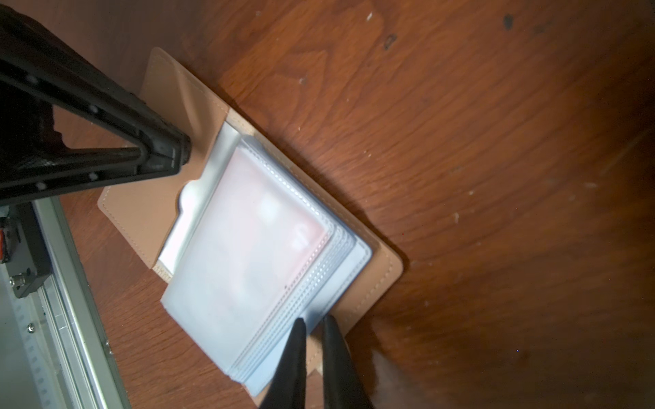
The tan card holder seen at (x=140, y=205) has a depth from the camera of 13.9cm.
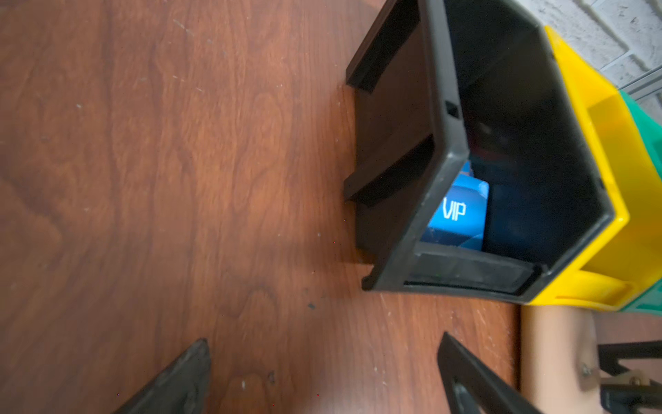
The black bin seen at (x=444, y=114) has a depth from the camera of 8.4cm.
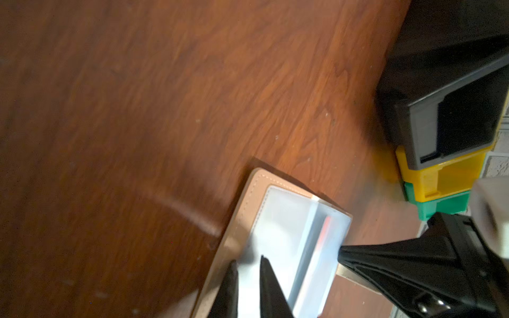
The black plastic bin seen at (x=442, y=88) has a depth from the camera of 13.1cm.
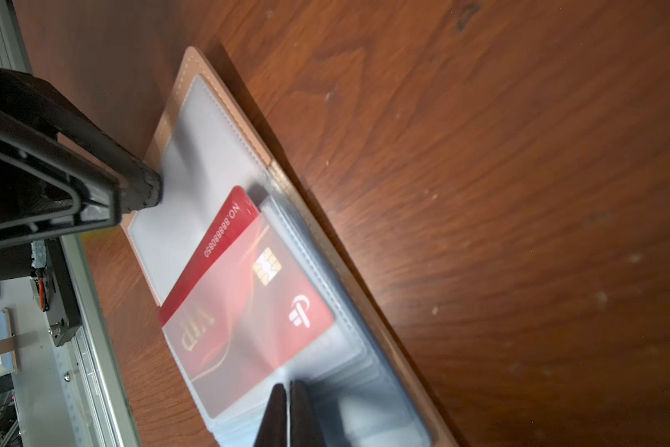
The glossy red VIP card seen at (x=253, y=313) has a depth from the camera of 10.3cm.
